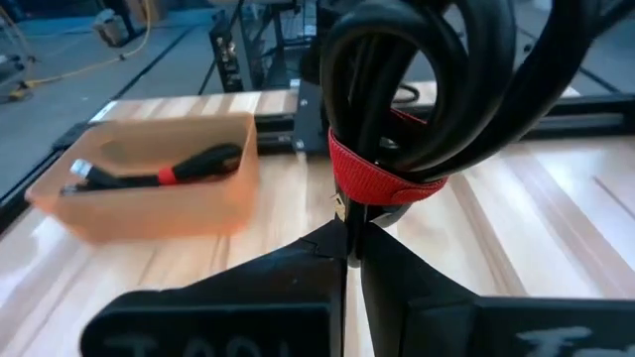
Prompt: Is the red strap at [382, 178] farther from the camera than the spot at pixel [363, 316], or is it the other way around?
Response: the spot at pixel [363, 316]

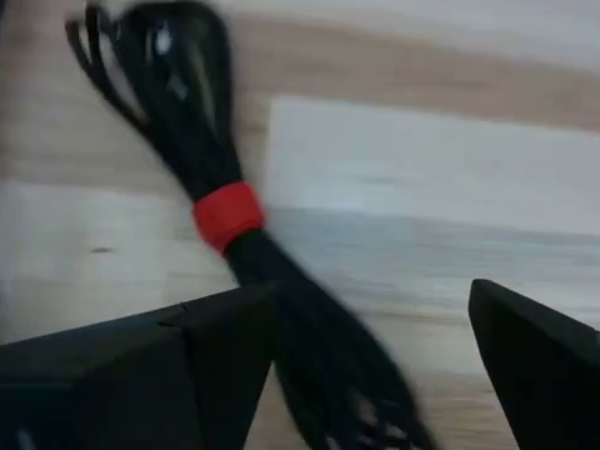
Prompt: Is the spot at pixel [323, 114] farther from the camera than the spot at pixel [525, 380], or is it the other way around?
Response: the spot at pixel [323, 114]

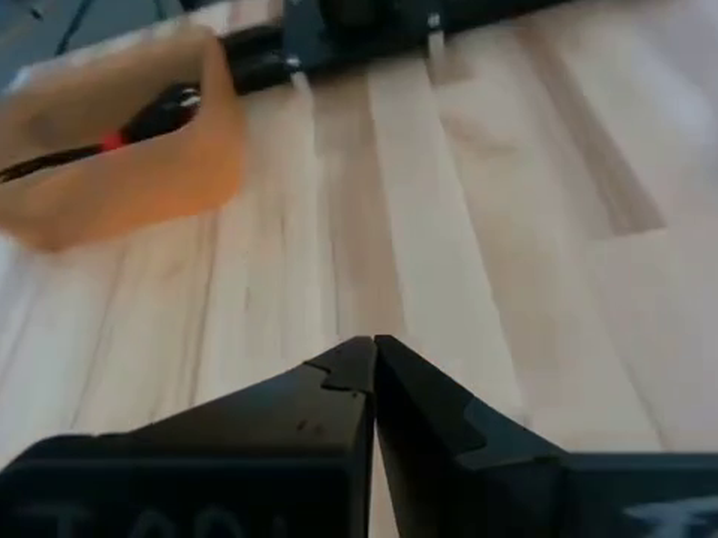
Prompt: Is the spot at pixel [430, 117] farther from the camera than the spot at pixel [655, 232], or is it the other way around?
Response: the spot at pixel [430, 117]

